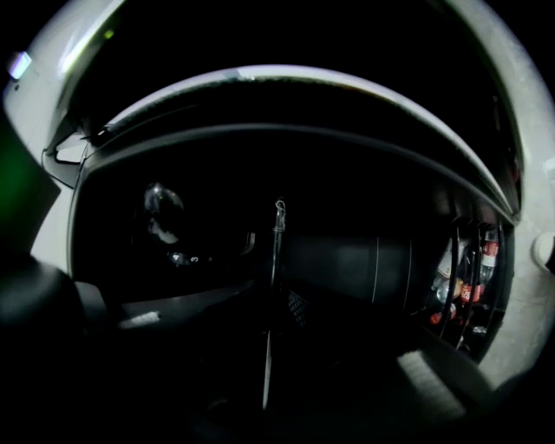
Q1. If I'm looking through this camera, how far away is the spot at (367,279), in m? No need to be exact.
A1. The spot at (367,279) sits about 0.31 metres away.

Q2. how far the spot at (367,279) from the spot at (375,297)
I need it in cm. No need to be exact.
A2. Roughly 7 centimetres in a straight line.

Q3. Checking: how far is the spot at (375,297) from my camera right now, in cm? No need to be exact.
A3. 31 centimetres.

